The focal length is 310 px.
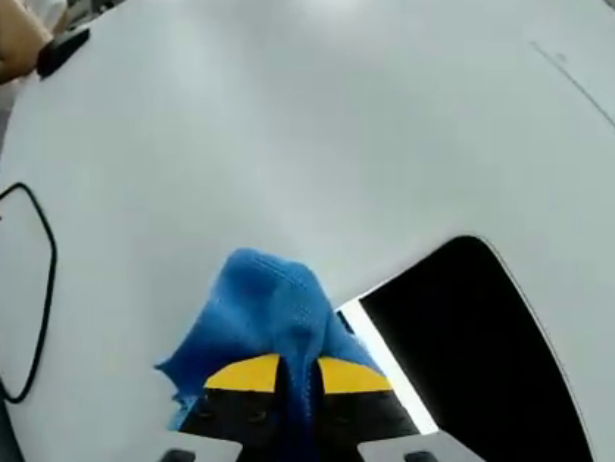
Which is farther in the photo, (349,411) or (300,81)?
(300,81)

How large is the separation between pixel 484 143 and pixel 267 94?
0.15 meters

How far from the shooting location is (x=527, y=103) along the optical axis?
187 mm

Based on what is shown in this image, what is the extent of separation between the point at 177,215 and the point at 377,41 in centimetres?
20.8

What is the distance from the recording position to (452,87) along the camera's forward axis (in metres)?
0.20

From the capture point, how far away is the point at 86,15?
127.5 centimetres

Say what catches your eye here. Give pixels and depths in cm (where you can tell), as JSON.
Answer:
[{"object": "blue cloth", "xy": [264, 308], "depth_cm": 11.9}, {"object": "dark mirror", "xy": [489, 361]}]

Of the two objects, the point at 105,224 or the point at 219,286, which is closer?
the point at 219,286

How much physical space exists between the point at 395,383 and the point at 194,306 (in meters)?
0.11

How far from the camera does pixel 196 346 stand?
0.370ft

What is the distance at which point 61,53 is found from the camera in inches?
10.85

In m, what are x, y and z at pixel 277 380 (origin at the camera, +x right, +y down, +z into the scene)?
(-0.009, 0.048, 0.092)

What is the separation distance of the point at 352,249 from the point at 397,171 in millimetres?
54

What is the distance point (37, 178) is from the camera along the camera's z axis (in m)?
0.20

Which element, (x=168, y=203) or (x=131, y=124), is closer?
(x=168, y=203)

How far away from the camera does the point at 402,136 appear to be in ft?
0.59

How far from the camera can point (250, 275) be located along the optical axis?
0.12 m

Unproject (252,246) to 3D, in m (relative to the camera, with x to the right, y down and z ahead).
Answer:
(-0.029, 0.008, 0.161)
